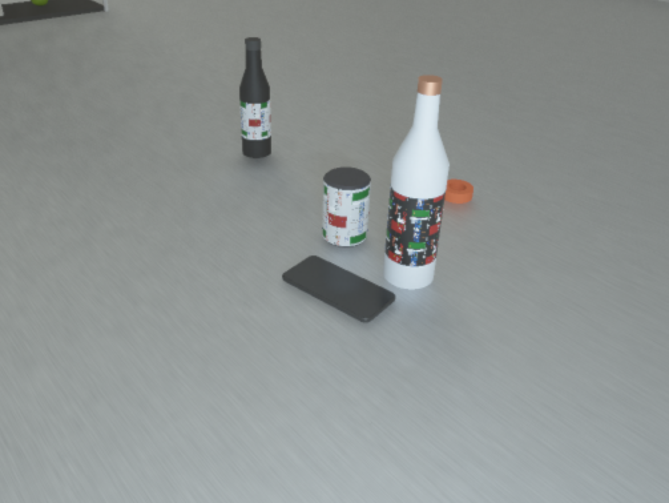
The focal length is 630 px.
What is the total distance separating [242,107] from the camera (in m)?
1.222

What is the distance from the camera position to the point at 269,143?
1.272 meters

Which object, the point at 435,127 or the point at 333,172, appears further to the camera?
the point at 333,172

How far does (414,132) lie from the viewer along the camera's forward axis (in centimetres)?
81.5

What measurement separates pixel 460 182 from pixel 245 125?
0.434 metres

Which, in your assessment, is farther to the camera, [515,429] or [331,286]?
[331,286]

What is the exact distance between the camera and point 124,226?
103.8cm

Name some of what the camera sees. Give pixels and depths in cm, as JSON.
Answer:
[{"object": "bottle", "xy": [416, 194], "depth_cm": 83.6}, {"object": "phone", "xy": [339, 288], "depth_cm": 90.5}]

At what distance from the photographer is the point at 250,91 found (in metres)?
1.195

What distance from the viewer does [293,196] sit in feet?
3.752

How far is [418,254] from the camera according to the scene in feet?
2.915

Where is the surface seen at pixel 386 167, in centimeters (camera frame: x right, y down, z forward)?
(10.4, -16.9, 125.6)

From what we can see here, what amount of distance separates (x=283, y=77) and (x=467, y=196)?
77.0 centimetres

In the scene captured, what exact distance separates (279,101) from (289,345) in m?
0.882

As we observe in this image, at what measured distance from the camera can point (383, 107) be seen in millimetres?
1533

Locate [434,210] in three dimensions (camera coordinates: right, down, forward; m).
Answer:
(0.135, -0.055, 0.855)

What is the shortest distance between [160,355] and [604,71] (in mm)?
1585
